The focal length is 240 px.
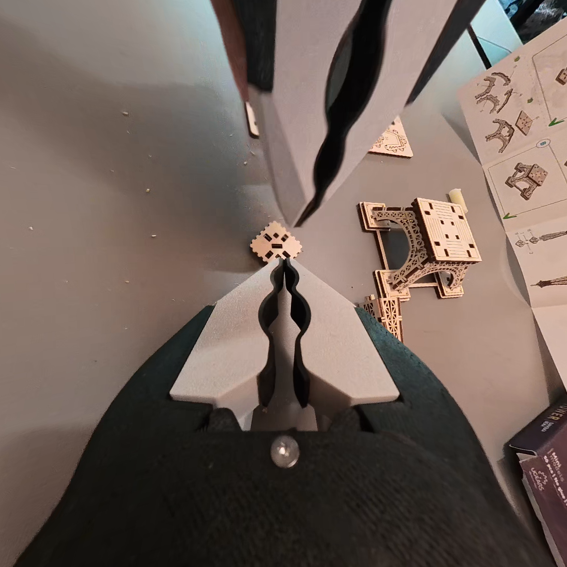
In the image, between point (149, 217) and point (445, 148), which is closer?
point (149, 217)

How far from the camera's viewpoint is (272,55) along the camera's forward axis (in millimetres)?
64

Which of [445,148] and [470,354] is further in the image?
[445,148]

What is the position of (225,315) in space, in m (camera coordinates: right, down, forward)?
(-0.022, 0.012, 0.090)

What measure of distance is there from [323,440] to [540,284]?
29.3 centimetres

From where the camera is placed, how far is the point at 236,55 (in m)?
0.071

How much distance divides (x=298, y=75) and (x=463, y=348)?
0.703 ft

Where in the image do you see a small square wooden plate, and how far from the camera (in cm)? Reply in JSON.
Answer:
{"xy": [275, 246], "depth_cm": 16.0}

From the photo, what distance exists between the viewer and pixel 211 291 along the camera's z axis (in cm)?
14.2

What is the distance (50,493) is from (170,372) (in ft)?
0.296

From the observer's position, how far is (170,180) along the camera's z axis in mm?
155

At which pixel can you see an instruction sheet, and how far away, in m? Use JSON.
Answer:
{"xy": [526, 119], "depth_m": 0.247}

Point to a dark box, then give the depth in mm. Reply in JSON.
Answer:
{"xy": [545, 462], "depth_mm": 159}

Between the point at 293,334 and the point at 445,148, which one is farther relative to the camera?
the point at 445,148

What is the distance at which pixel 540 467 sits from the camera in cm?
15.7

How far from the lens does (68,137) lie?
142mm

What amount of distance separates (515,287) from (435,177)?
13.3cm

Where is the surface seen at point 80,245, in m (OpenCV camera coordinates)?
(-0.107, -0.020, 0.128)

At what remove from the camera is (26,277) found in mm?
117

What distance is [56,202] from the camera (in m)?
0.130
